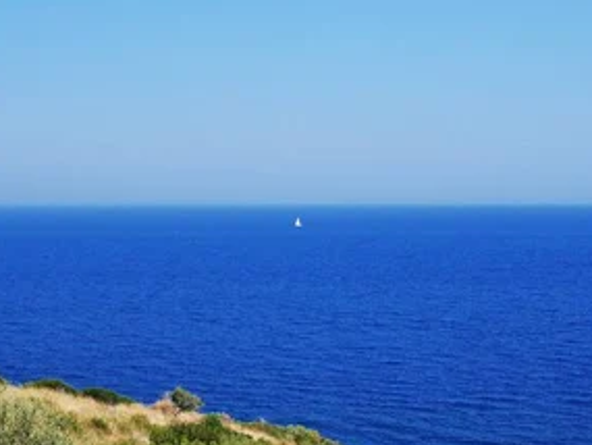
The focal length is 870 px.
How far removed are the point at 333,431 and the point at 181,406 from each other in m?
13.4

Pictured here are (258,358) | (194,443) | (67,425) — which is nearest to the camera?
(194,443)

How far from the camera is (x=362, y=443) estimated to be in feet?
154

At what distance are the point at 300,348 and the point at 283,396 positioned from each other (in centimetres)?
1693

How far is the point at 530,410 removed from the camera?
173ft

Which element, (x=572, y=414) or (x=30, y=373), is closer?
(x=572, y=414)

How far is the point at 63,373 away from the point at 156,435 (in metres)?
46.7

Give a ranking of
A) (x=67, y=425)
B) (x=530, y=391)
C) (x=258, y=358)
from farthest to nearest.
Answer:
(x=258, y=358), (x=530, y=391), (x=67, y=425)

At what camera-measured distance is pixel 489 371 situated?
6407cm

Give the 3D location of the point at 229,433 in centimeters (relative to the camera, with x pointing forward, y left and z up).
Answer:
(2195, 170, -540)

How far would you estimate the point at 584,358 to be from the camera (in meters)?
68.1

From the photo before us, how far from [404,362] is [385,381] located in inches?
262

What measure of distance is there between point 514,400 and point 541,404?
1853mm

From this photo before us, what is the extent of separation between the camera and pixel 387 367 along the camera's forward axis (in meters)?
66.9

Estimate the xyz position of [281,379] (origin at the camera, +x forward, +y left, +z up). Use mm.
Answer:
(63441, 1068, -11590)

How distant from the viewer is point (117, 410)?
94.0ft

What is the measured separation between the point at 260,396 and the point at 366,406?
7.86 m

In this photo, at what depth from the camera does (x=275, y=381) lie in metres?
62.8

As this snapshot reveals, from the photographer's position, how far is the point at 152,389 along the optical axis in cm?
5948

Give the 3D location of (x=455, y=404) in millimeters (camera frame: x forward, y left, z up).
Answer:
(54604, -10168, -11574)

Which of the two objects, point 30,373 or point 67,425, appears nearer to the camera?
point 67,425

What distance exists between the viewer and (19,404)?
62.4ft

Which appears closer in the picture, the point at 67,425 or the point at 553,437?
the point at 67,425
